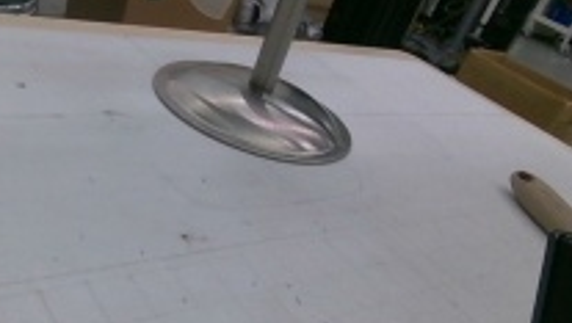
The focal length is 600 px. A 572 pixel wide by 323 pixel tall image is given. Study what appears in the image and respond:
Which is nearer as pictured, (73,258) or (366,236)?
(73,258)

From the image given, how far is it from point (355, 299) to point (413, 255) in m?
0.07

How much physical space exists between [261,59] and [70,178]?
0.647 ft

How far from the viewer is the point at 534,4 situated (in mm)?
3703

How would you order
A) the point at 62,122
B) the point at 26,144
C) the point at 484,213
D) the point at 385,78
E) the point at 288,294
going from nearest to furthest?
the point at 288,294 → the point at 26,144 → the point at 62,122 → the point at 484,213 → the point at 385,78

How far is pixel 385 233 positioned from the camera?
0.35 m

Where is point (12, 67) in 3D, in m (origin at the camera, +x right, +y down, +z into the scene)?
(-0.171, -0.060, 0.362)

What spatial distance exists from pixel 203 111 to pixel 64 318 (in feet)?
0.69

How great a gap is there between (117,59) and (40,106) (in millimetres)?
112

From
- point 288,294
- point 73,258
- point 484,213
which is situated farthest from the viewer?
point 484,213

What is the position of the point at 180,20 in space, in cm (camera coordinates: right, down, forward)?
(-34.0, -44.8, 194.0)

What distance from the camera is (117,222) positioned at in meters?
0.27

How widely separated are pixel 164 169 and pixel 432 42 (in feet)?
11.63

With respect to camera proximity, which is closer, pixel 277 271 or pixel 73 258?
pixel 73 258

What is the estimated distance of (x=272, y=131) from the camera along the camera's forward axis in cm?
40.6

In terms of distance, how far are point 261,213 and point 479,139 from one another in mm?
317

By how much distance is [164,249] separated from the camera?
0.26 metres

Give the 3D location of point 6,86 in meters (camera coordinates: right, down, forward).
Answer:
(-0.164, -0.045, 0.338)

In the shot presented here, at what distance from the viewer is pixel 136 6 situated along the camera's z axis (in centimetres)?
176.8

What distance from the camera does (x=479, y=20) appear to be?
3.66 metres

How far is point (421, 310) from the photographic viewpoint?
29.9cm

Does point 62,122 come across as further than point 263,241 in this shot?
Yes

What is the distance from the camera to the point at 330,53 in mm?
643
